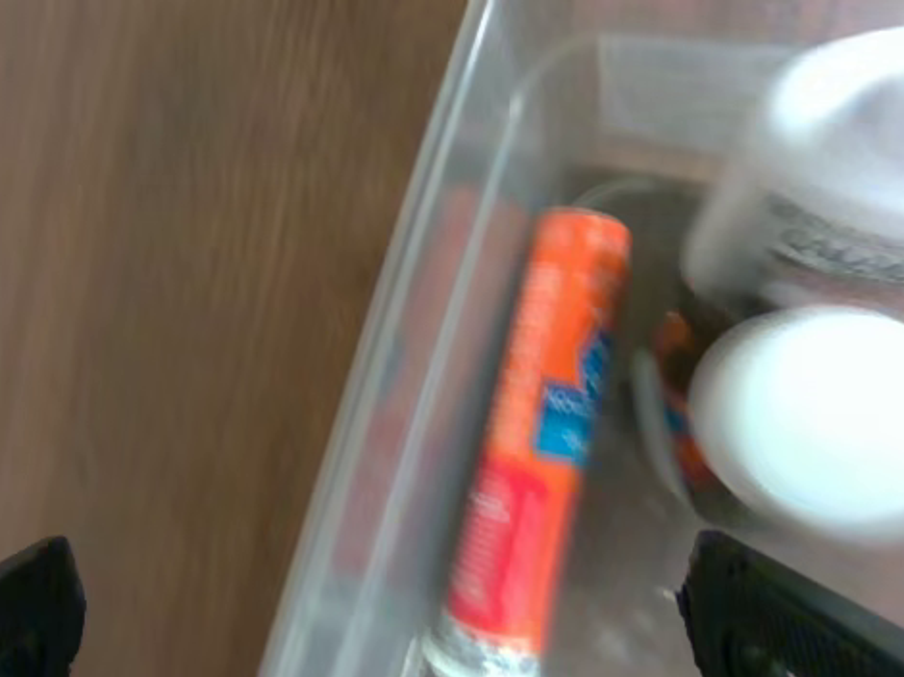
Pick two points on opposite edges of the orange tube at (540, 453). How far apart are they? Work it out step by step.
Actual size: about 2.8 cm
Endpoints: (486, 440), (583, 465)
Apparent size = sqrt((583 - 486)^2 + (465 - 440)^2) = 100 px
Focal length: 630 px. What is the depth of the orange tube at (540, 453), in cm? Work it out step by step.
Distance = focal length * actual size / apparent size = 630 * 2.8 / 100 = 17.6 cm
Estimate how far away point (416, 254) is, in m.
0.227
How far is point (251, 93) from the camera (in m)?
0.260
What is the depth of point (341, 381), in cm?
23.4
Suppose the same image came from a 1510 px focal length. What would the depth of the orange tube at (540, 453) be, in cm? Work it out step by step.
Distance = focal length * actual size / apparent size = 1510 * 2.8 / 100 = 42.3 cm
